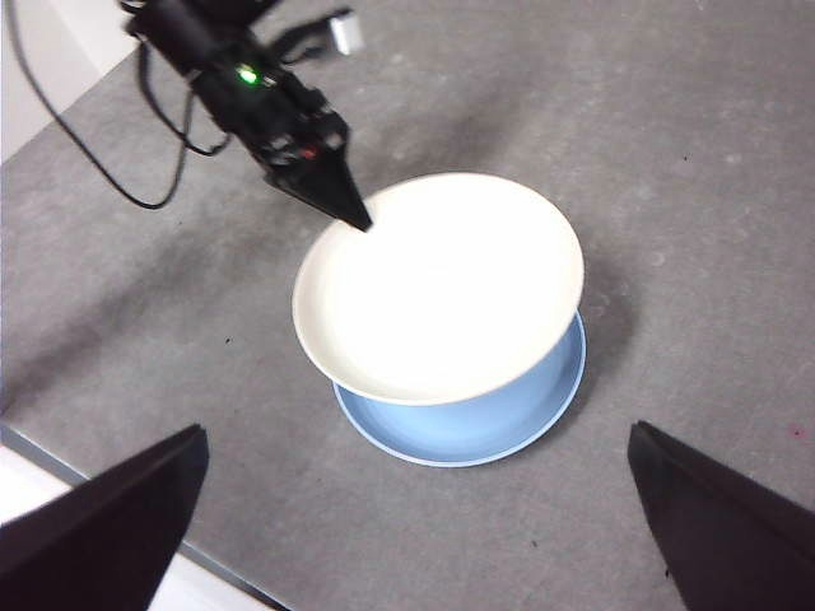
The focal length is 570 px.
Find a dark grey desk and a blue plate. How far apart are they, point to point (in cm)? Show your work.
Dark grey desk: pixel (713, 231), depth: about 49.3 cm
Blue plate: pixel (510, 427), depth: about 42.1 cm
Difference across the image: about 24.0 cm
Depth difference = 49.3 - 42.1 = 7.2 cm
Distance = sqrt(difference across the image^2 + depth difference^2) = sqrt(24.0^2 + 7.2^2) = 25.1 cm
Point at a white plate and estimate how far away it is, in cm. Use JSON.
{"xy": [438, 287], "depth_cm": 41.5}
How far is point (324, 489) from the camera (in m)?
0.427
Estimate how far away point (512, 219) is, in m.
0.405
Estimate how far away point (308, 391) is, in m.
0.475
